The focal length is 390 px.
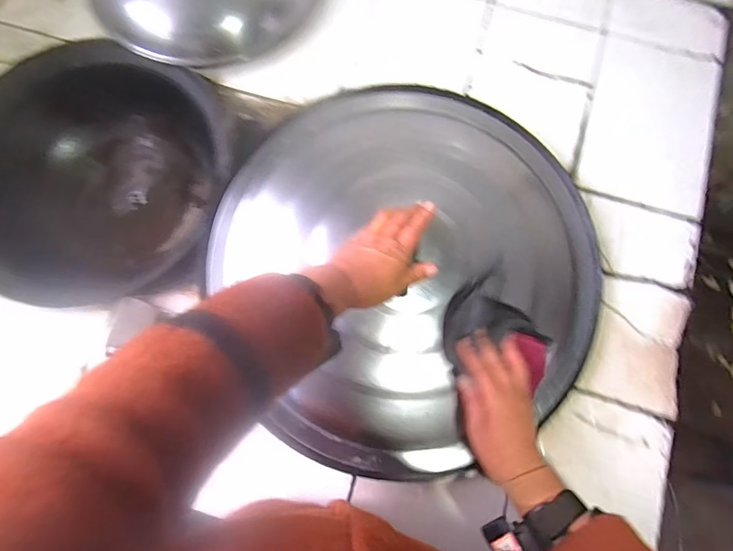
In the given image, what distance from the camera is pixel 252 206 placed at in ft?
1.80

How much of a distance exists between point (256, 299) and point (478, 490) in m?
0.41

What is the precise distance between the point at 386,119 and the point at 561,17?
37.9 centimetres

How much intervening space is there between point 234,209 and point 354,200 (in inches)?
6.90

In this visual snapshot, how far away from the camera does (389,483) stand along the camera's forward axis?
518 millimetres

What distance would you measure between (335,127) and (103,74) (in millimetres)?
408

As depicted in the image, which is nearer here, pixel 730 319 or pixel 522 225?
pixel 522 225

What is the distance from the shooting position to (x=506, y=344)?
480 mm

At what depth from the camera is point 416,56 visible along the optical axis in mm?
664

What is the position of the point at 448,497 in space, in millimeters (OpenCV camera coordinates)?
(106, 287, 510)

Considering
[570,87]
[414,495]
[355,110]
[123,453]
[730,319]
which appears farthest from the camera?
[730,319]

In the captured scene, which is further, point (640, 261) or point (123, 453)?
point (640, 261)

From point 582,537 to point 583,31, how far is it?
0.73 metres

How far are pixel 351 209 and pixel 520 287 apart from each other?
0.804 ft

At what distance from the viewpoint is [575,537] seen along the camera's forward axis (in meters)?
0.34

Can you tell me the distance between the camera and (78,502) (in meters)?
0.18

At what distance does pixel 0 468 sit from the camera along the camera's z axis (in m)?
0.18

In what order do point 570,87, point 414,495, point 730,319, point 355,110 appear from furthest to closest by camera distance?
point 730,319
point 570,87
point 355,110
point 414,495

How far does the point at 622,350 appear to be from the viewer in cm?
55.3

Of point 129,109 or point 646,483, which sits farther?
point 129,109

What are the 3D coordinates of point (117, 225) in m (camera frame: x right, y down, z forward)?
(-0.452, -0.091, 0.713)

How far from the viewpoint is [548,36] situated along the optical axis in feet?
2.20

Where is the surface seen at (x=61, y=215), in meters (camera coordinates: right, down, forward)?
(-0.529, -0.104, 0.682)
